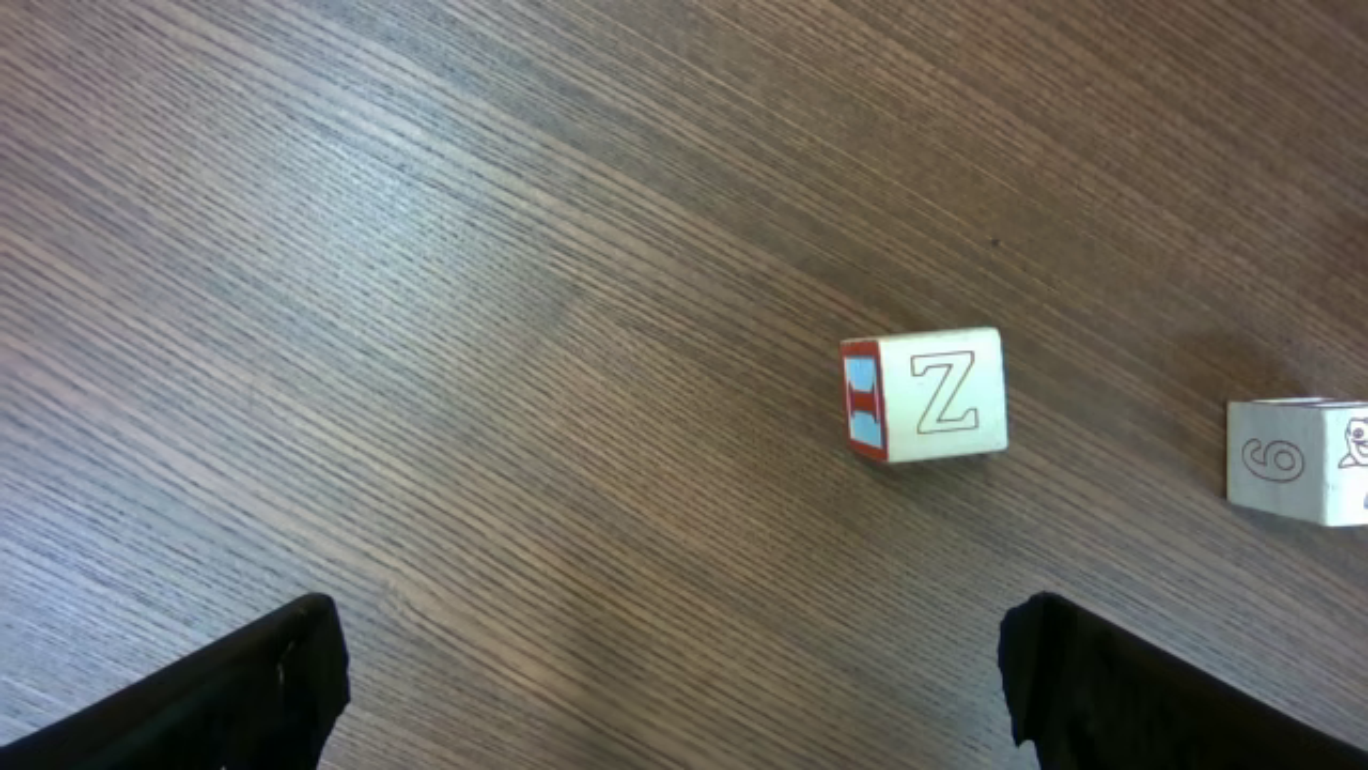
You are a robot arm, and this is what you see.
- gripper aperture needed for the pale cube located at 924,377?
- 0.037 meters or so.
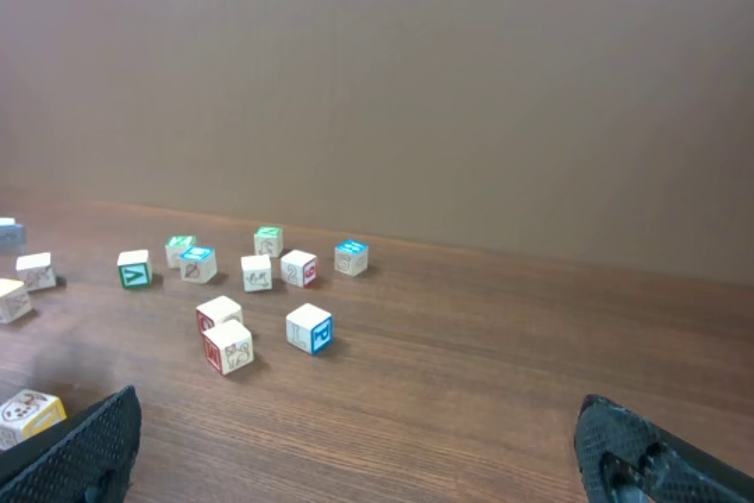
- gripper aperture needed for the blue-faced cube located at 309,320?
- 0.045 meters or so.
